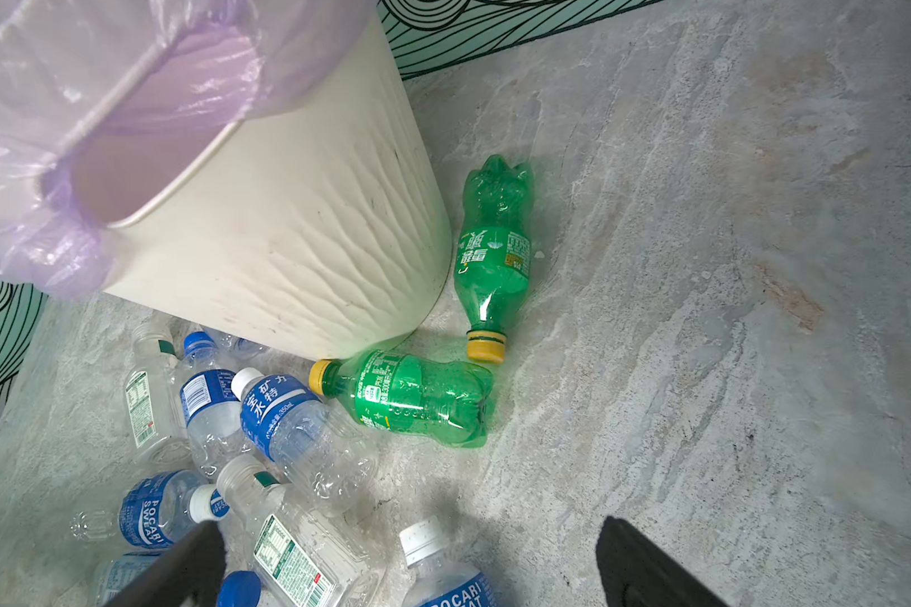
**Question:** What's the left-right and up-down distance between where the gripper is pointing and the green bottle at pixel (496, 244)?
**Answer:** Needs 7.2 cm right and 0.7 cm up to point at the green bottle at pixel (496, 244).

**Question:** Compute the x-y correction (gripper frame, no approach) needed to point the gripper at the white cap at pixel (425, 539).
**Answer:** The alignment correction needed for the white cap at pixel (425, 539) in the gripper's own frame is 1.4 cm right and 15.3 cm down.

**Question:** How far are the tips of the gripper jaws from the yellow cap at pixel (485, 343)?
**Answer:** About 21.0 cm straight-line.

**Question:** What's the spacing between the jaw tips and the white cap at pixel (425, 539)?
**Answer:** Roughly 18.9 cm.

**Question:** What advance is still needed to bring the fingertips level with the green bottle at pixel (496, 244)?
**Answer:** About 22.6 cm, forward only.

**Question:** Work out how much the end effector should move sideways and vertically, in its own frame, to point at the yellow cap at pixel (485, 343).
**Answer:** The in-plane displacement from the gripper axis to the yellow cap at pixel (485, 343) amounts to 6.3 cm right and 5.6 cm down.

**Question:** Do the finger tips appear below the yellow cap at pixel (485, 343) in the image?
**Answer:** Yes.

